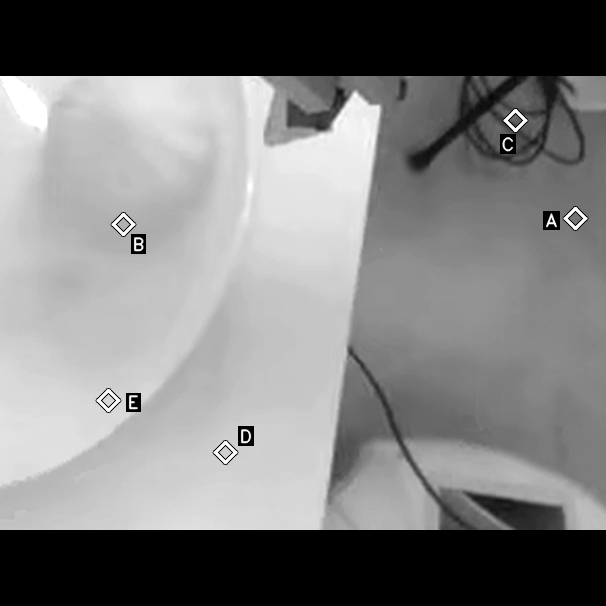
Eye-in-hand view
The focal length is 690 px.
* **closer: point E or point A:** Point E.
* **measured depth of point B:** 307 millimetres.
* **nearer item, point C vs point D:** Point D.
